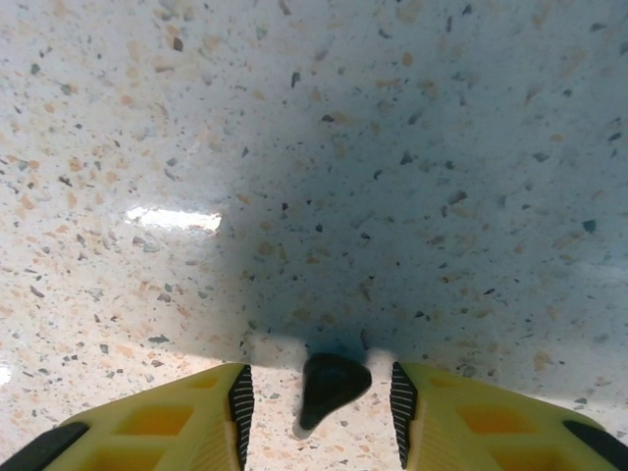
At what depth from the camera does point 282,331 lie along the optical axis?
94 millimetres

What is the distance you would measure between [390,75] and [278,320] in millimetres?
59

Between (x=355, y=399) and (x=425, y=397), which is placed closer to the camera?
(x=425, y=397)

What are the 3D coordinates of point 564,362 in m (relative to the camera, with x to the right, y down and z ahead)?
(0.057, 0.028, 0.088)

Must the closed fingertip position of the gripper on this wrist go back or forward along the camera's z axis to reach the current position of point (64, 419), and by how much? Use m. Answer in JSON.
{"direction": "forward", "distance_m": 0.030}

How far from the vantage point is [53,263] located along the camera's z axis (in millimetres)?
94

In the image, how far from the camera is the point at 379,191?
7.6 cm

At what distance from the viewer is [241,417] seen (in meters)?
0.083

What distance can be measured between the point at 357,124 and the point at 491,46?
0.081ft

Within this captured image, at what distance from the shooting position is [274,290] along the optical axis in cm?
8.9

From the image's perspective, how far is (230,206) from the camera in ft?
0.266

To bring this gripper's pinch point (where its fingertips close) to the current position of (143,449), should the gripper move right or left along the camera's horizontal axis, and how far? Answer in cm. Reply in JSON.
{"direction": "left", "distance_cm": 2.7}

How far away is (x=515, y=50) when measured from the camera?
62mm

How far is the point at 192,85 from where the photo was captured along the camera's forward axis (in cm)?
7.1

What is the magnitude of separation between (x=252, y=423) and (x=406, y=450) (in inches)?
1.93

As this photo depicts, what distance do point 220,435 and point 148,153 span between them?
0.184ft

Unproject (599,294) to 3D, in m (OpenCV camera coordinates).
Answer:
(0.059, 0.012, 0.079)

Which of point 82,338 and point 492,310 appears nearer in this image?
point 492,310

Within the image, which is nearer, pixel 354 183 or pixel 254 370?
pixel 354 183

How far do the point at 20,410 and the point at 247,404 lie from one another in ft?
0.291

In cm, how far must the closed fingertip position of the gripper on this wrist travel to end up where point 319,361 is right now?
0.5

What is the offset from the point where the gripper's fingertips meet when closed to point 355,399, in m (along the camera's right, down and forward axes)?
(0.008, 0.004, 0.000)

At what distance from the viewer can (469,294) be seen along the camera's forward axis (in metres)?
0.083

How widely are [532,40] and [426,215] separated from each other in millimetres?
34

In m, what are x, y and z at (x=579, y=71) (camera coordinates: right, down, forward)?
(0.043, -0.027, 0.062)
